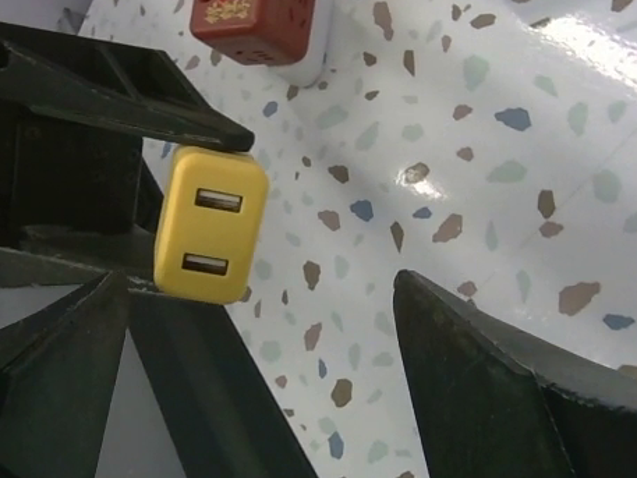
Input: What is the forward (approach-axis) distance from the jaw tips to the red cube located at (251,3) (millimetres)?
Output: 210 millimetres
